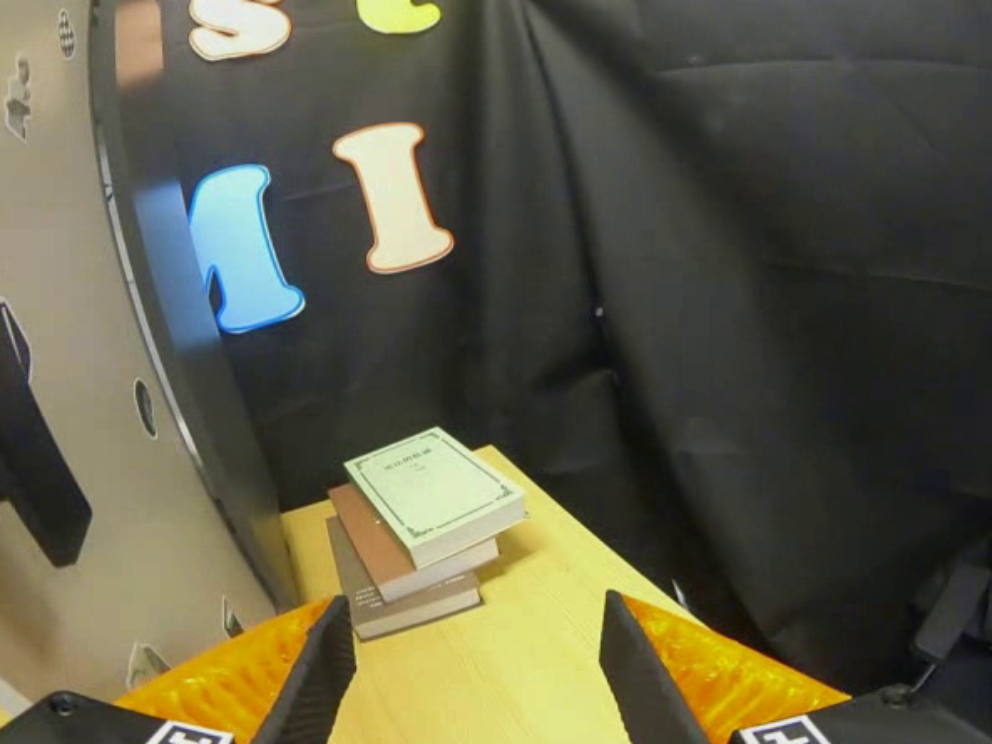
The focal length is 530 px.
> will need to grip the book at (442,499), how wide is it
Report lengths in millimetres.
Something like 165 mm.
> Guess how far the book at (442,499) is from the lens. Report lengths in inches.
About 26.7 in from the camera.
